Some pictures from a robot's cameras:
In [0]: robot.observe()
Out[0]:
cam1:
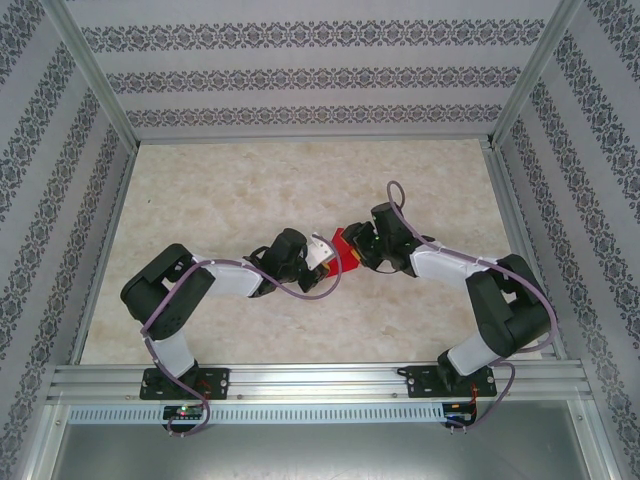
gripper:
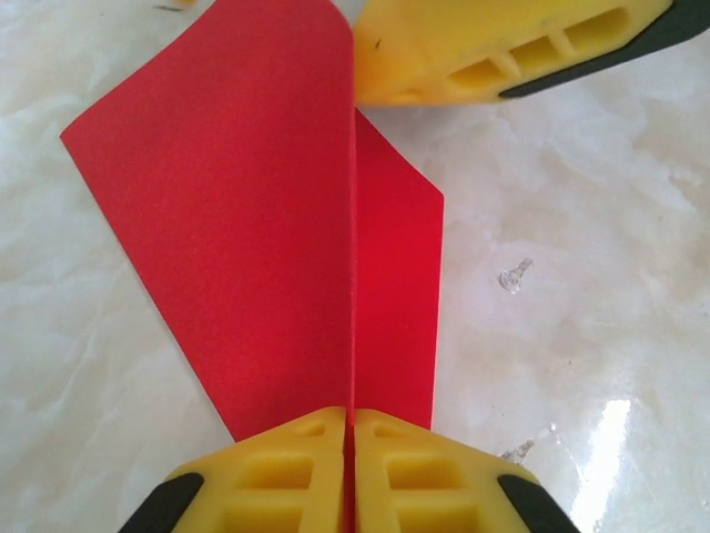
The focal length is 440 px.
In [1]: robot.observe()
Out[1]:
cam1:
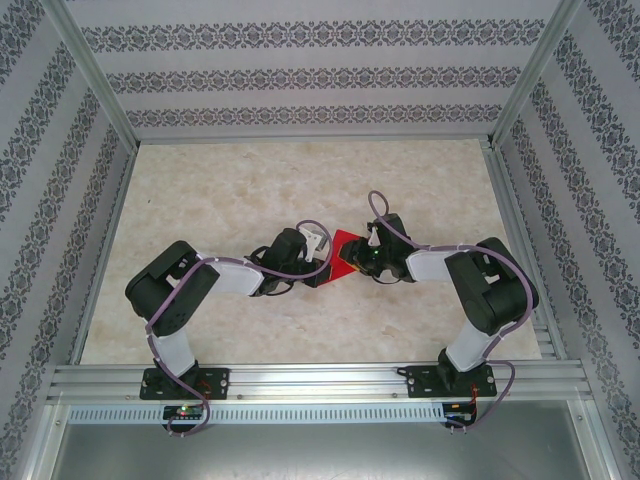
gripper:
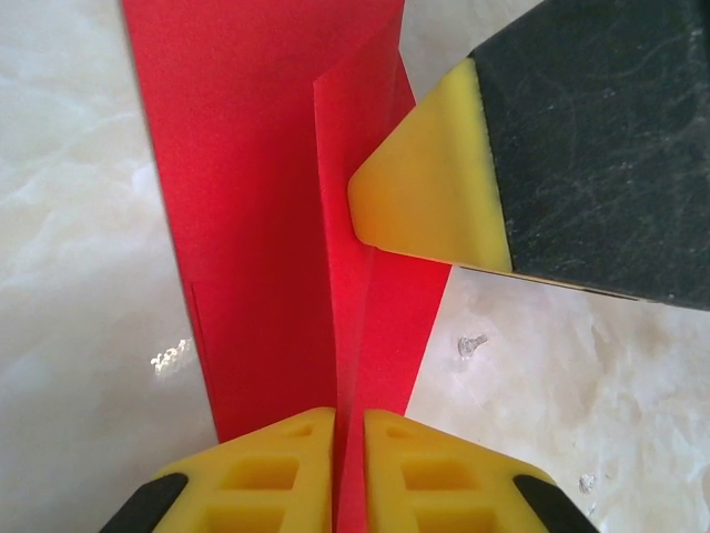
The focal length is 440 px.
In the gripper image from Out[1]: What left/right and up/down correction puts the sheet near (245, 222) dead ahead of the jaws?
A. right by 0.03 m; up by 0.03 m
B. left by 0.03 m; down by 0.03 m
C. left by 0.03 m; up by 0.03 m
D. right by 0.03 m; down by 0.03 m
C. left by 0.03 m; up by 0.03 m
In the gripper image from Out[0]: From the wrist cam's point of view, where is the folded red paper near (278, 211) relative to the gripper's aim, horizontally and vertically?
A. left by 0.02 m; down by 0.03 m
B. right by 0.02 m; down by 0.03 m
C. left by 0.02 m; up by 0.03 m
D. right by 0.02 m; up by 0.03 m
C. left by 0.02 m; up by 0.03 m
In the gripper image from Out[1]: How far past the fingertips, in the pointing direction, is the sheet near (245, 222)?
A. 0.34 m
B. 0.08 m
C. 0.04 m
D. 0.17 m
C. 0.04 m
